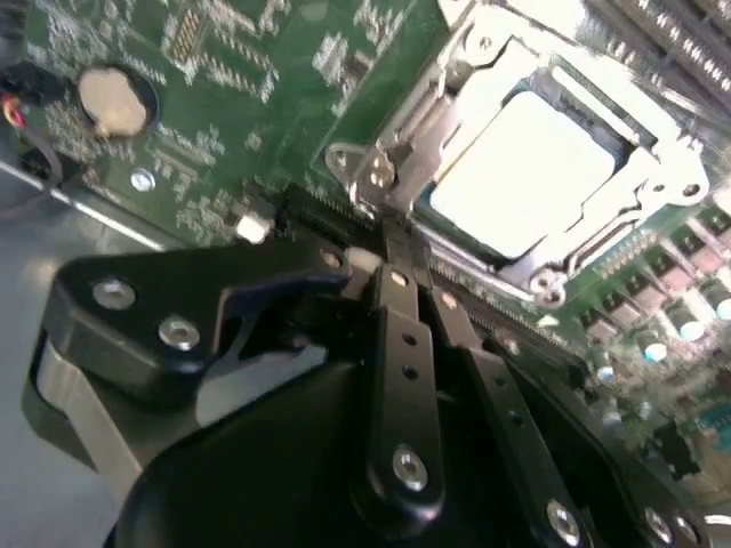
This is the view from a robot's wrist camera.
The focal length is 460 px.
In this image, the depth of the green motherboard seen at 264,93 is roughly 134 mm.
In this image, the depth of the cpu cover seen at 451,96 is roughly 124 mm.
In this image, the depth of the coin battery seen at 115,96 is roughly 133 mm.
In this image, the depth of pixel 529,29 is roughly 114 mm.
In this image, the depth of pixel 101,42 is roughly 130 mm.
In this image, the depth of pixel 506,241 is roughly 148 mm.
